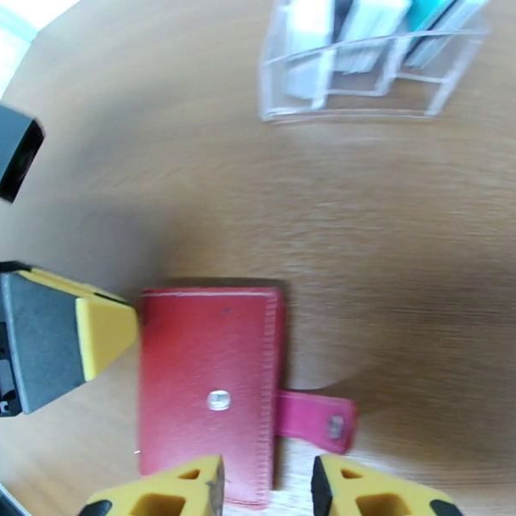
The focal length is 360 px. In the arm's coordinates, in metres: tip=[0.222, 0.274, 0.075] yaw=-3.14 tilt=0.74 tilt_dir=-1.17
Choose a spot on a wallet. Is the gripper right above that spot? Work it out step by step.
Wallet: at (210, 398)
Going straight down, the gripper lands at: (338, 416)
Gap right in the picture ≈ -0.062 m
Gap up in the picture ≈ 0.006 m
Picture right, in the arm's axes = (cos(yaw), sin(yaw)) = (cos(-3.14), sin(-3.14)) = (-1.000, -0.002)
Picture up, in the arm's axes = (-sin(yaw), cos(yaw)) = (0.002, -1.000)
Move = gap right * picture right + gap up * picture up = -0.062 * (-1.000, -0.002) + 0.006 * (0.002, -1.000) = (0.062, -0.006) m
Goal = tip + move = (0.222, 0.274) + (0.062, -0.006) = (0.284, 0.268) m
Distance to move = sqrt(0.062^2 + (-0.006)^2) = 0.062 m
Lined up (within 0.02 m)? 0.062 >= 0.02, so no
